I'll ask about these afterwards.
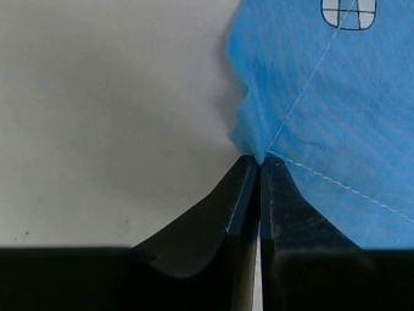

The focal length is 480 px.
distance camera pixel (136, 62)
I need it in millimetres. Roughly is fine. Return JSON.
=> {"result_mm": 146}
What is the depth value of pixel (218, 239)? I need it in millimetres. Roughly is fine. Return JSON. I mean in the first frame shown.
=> {"result_mm": 85}
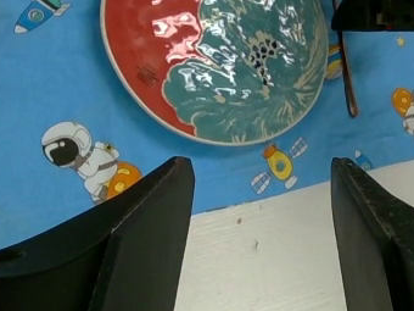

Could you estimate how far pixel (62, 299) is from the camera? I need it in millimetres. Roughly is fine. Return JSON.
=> {"result_mm": 66}
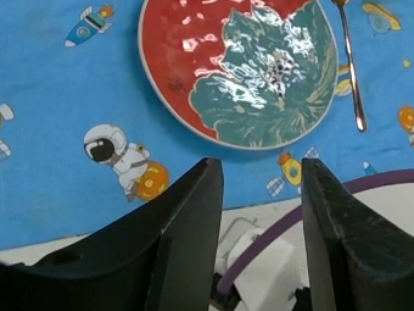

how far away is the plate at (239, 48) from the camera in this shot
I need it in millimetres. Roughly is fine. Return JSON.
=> {"result_mm": 486}
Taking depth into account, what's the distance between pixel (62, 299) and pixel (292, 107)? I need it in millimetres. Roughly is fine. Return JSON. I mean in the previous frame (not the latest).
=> {"result_mm": 391}
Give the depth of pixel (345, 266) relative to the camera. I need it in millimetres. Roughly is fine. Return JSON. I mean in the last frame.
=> {"result_mm": 70}
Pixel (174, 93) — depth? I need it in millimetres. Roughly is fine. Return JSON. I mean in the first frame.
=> {"result_mm": 146}
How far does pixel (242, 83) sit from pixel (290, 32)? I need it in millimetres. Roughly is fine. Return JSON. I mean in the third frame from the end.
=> {"result_mm": 21}
